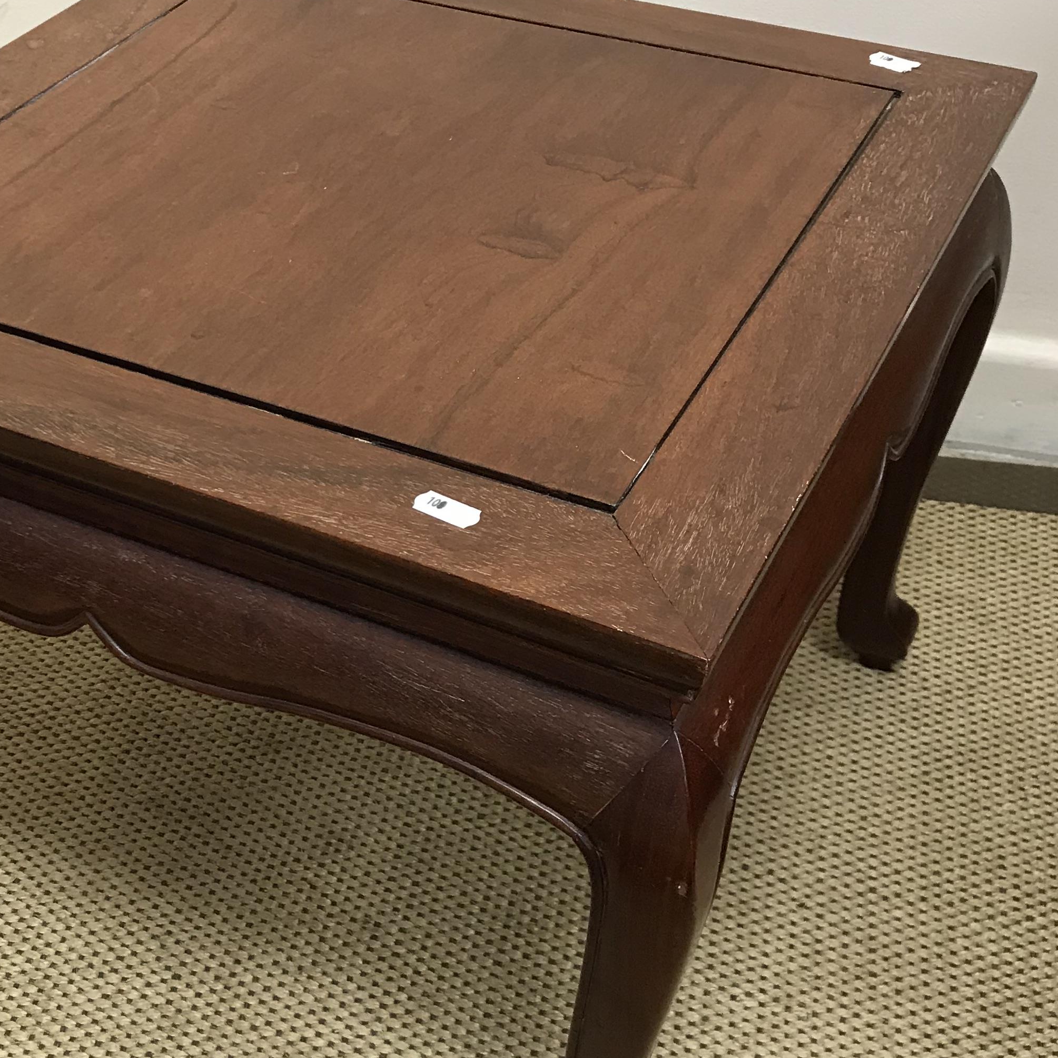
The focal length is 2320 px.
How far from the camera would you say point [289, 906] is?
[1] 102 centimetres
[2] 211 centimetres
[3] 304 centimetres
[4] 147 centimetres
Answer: 4
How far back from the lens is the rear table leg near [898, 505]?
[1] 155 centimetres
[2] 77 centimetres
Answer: 1
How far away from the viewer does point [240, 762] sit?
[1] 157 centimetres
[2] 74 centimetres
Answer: 1
